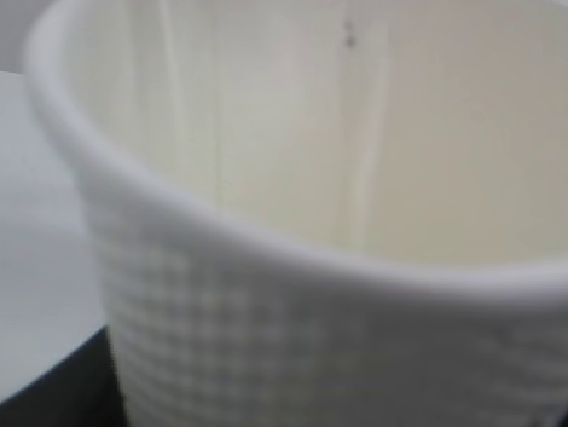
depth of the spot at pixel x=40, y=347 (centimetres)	26.2
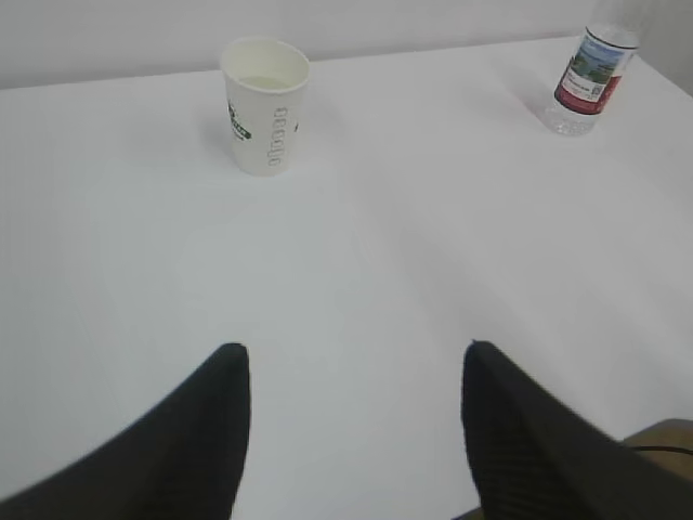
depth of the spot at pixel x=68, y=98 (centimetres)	60.9
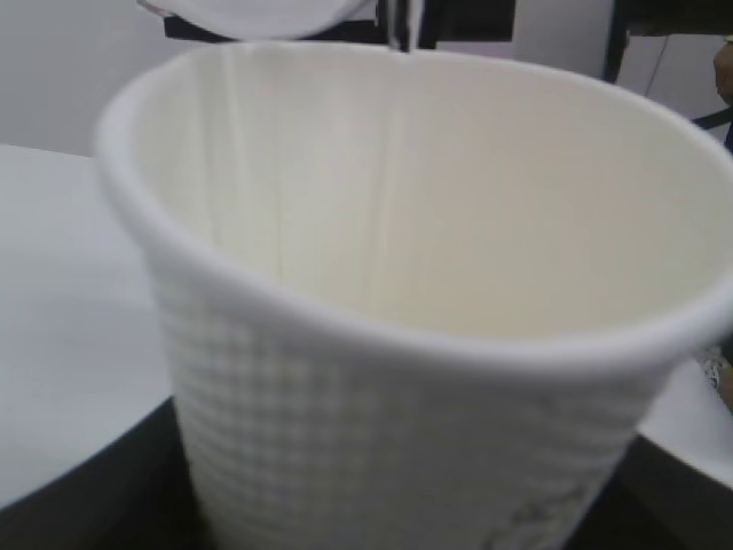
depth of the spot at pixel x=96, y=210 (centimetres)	42.0
